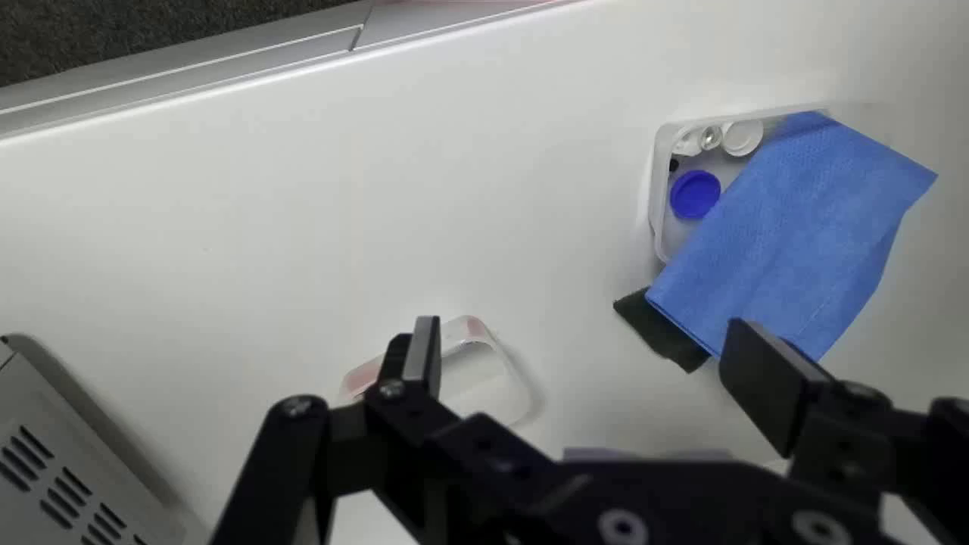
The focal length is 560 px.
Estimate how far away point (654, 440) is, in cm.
60.4
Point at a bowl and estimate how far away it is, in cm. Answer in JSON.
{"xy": [661, 174], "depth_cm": 42.0}
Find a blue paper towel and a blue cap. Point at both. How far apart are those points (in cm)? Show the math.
Blue paper towel: pixel (802, 235), depth ≈ 40.6 cm
Blue cap: pixel (696, 194), depth ≈ 43.3 cm
Gap in the image plane ≈ 7.6 cm
Depth gap = 43.3 − 40.6 = 2.7 cm
Total distance = √(gap in the image plane² + depth gap²) = √(7.6² + 2.7²) = 8.1 cm
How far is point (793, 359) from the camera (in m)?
0.134
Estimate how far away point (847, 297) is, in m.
0.407
